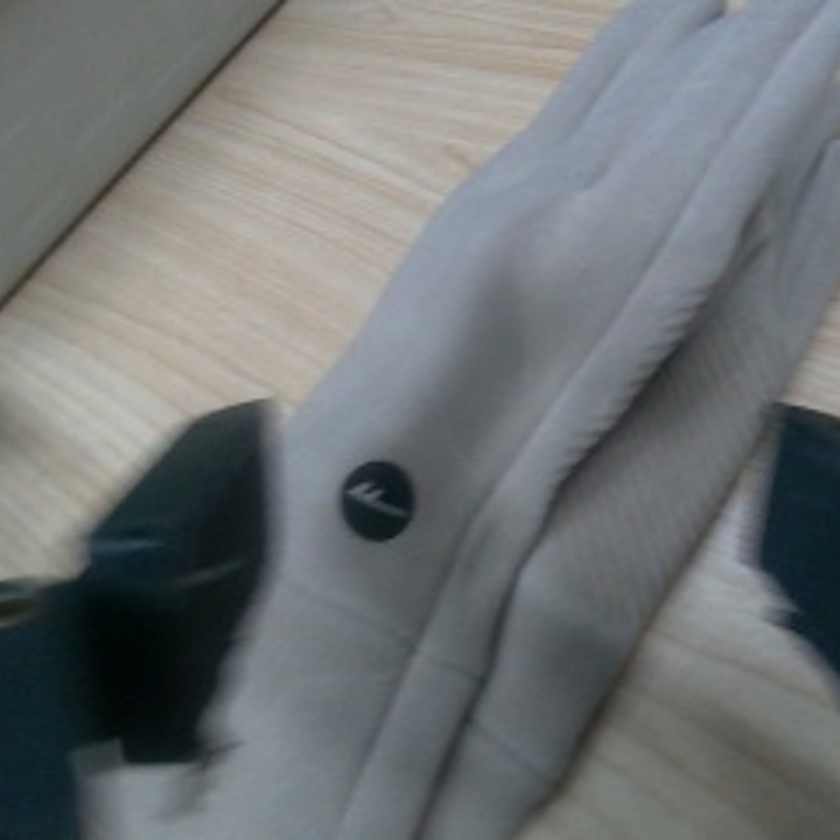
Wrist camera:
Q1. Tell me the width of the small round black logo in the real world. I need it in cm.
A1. 1.4 centimetres

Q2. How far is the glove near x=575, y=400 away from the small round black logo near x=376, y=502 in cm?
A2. 4.6 centimetres

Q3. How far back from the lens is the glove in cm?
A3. 15.6 centimetres

